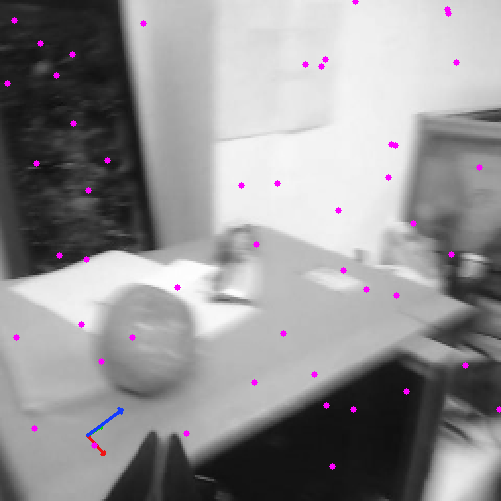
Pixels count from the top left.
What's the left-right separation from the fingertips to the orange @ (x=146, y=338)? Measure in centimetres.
left 3.4
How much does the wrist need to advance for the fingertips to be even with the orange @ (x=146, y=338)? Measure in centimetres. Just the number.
18.1
